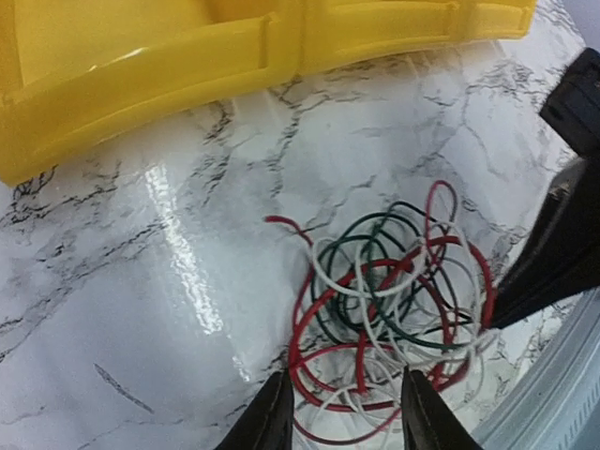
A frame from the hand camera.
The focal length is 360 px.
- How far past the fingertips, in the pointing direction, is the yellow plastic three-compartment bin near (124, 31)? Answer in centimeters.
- About 9.0 centimeters.
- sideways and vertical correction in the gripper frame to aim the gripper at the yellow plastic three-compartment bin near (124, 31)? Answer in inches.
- Shift 4.0 inches to the left and 4.0 inches up.
